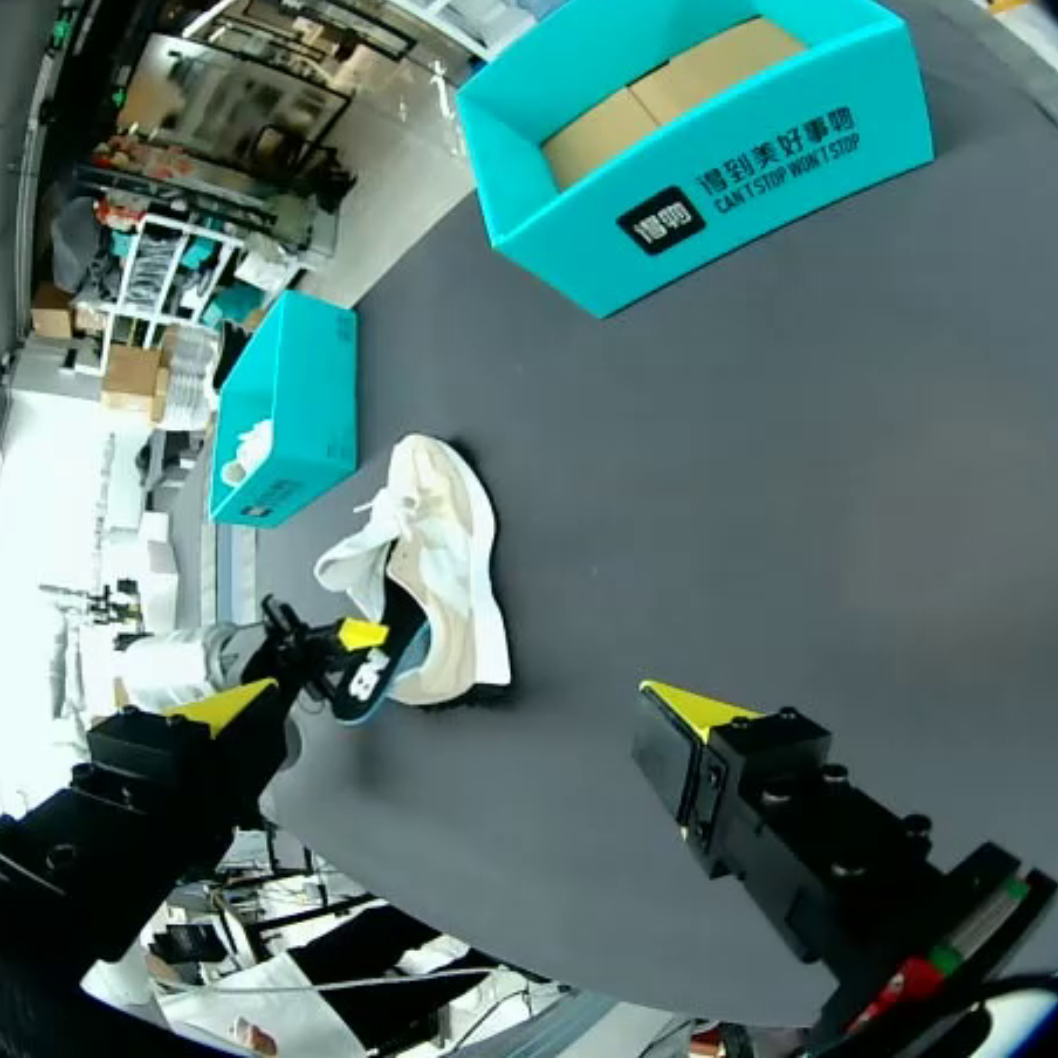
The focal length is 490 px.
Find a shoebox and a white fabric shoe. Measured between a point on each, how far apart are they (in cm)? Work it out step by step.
Shoebox: at (291, 378), depth ≈ 67.3 cm
White fabric shoe: at (424, 537), depth ≈ 44.9 cm
Difference across the image ≈ 30.7 cm
Depth difference = 67.3 − 44.9 = 22.4 cm
Straight-line distance = √(difference across the image² + depth difference²) = √(30.7² + 22.4²) = 38.0 cm
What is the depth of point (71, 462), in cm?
361.4
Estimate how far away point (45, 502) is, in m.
3.39
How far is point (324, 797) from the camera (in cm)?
71.5
